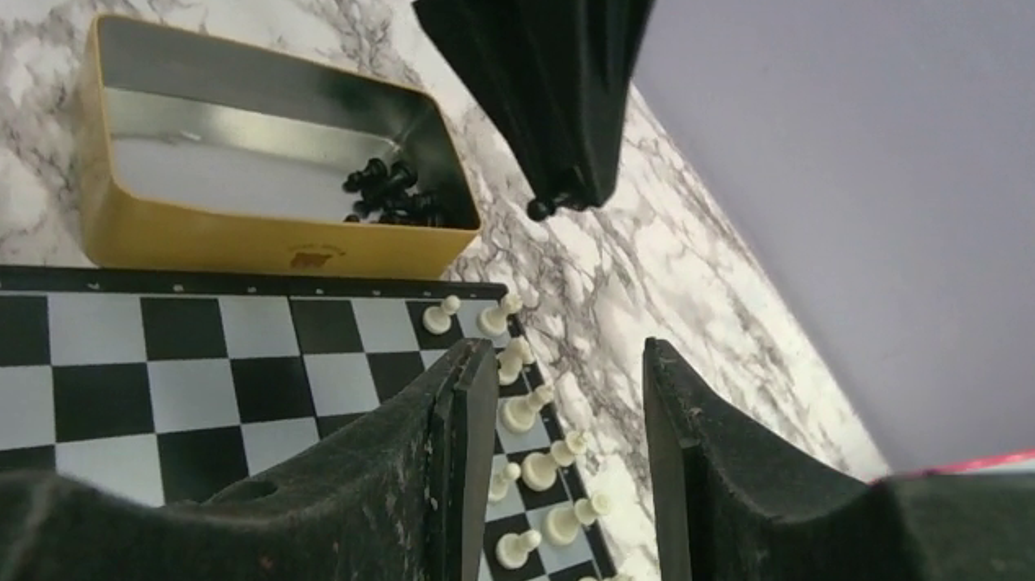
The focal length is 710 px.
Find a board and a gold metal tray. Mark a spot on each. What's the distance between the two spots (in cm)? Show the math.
Board: pixel (142, 381), depth ≈ 27.9 cm
Gold metal tray: pixel (229, 129), depth ≈ 39.7 cm
Offset across the image ≈ 12.5 cm
Depth offset = 39.7 - 27.9 = 11.8 cm
Total distance = √(offset across the image² + depth offset²) = √(12.5² + 11.8²) = 17.2 cm
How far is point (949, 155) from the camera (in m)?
0.624
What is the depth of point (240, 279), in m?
0.333
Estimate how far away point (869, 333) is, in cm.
68.7
